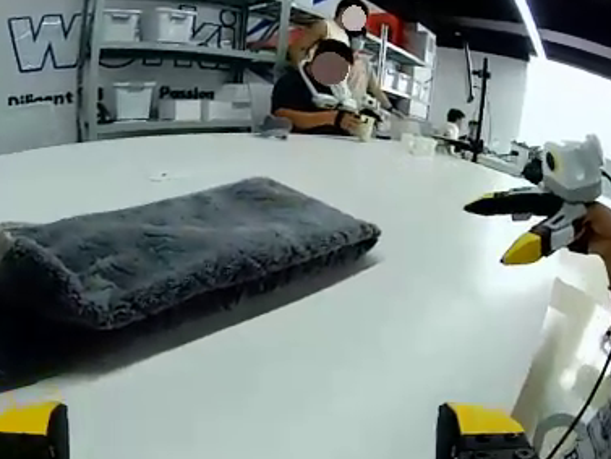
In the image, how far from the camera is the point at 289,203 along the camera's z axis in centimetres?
37.4

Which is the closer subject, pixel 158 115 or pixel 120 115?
pixel 120 115

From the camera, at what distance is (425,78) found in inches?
201.69

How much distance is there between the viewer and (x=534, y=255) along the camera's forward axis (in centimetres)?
28.4

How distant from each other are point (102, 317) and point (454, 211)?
2.055 ft

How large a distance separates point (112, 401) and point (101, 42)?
2183 millimetres

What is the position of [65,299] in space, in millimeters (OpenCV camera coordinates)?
(-125, 35, 145)

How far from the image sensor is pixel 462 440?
8.1cm

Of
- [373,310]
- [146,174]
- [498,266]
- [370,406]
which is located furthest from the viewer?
[146,174]

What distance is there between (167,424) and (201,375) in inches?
1.59

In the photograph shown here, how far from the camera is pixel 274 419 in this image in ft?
0.511

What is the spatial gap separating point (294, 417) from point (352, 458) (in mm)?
38

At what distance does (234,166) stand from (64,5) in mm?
2422

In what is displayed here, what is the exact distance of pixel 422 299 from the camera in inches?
11.64

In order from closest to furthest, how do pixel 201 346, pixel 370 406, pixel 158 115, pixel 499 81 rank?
pixel 370 406, pixel 201 346, pixel 158 115, pixel 499 81

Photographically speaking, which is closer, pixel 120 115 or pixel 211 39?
pixel 120 115

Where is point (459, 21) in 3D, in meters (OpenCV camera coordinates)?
(2.945, -3.832, 4.998)

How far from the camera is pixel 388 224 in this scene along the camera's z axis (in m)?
0.479

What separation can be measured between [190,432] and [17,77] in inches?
107.81

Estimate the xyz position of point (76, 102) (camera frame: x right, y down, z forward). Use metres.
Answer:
(-1.681, -0.997, 2.028)

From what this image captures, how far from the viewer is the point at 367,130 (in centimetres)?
165.6

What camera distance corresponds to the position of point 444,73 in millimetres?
6197
